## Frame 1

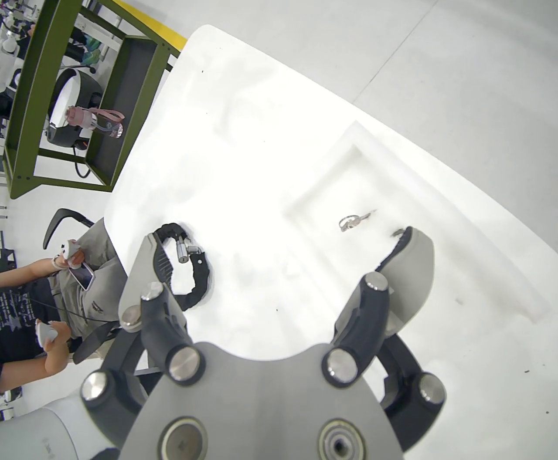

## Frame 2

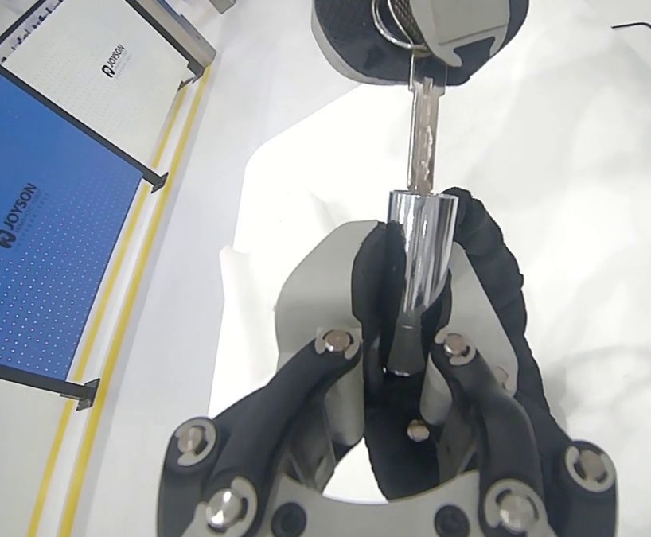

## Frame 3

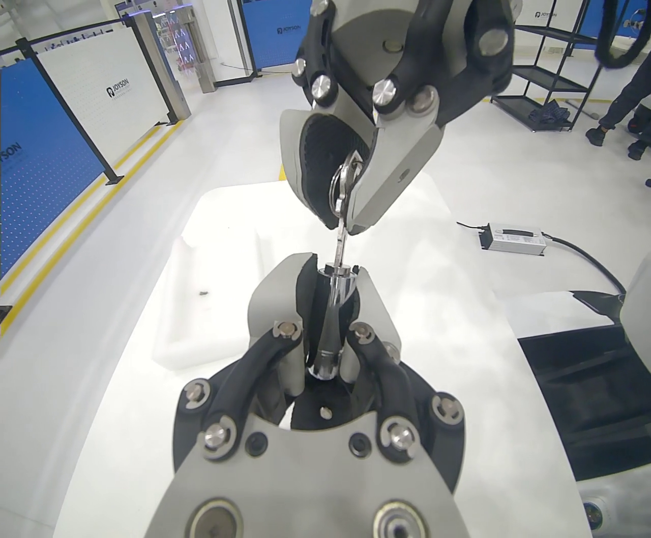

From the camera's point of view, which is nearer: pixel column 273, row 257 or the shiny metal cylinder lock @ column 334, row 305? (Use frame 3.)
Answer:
the shiny metal cylinder lock @ column 334, row 305
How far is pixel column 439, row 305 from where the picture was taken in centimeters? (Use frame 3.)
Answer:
37.2 cm
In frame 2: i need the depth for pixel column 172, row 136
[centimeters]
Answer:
329.7 cm
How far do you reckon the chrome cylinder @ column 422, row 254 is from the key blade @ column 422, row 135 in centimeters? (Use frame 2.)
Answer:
3.4 cm
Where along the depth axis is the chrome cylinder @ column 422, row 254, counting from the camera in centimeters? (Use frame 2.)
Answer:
9.6 cm
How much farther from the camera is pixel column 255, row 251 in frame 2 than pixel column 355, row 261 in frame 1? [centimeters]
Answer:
31.2 cm
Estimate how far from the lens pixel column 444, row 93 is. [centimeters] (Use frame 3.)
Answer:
7.9 cm
